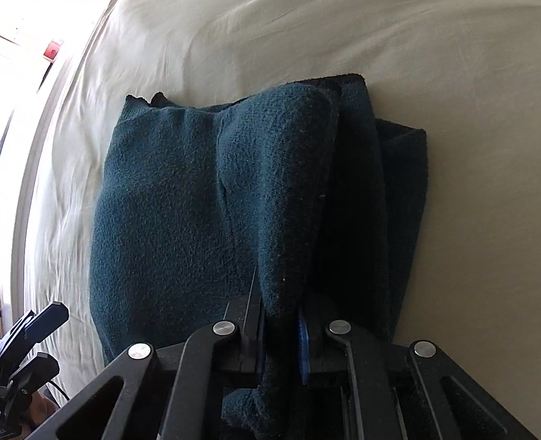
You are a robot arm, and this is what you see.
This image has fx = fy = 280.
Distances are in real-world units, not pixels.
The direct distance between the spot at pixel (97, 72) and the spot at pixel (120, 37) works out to ten centimetres.
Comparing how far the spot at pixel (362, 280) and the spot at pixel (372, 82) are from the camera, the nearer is the spot at pixel (362, 280).
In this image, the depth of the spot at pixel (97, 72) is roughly forty-six centimetres.
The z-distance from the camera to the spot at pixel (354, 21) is nineteen centimetres.
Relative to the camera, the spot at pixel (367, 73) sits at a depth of eighteen centimetres.
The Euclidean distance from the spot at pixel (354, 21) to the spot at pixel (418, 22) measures six centimetres.
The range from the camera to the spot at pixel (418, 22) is seventeen centimetres.
